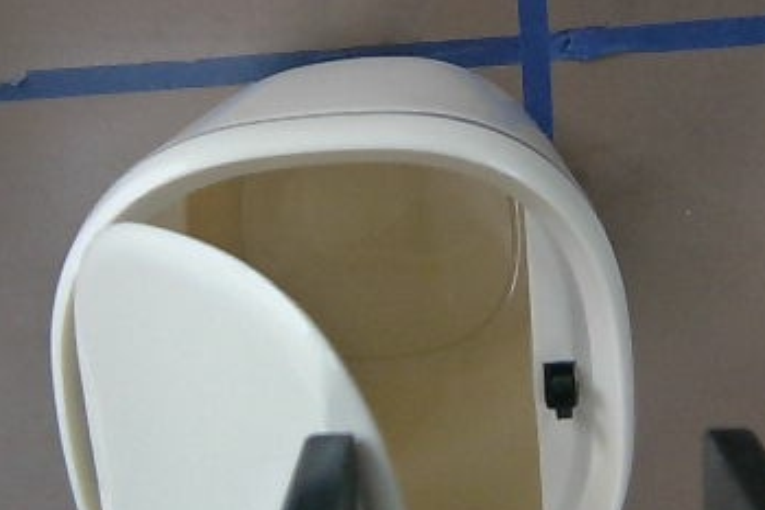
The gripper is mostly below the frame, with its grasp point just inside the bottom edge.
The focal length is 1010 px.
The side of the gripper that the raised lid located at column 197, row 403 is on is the left.
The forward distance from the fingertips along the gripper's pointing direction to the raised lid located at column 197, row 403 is 41 millimeters.
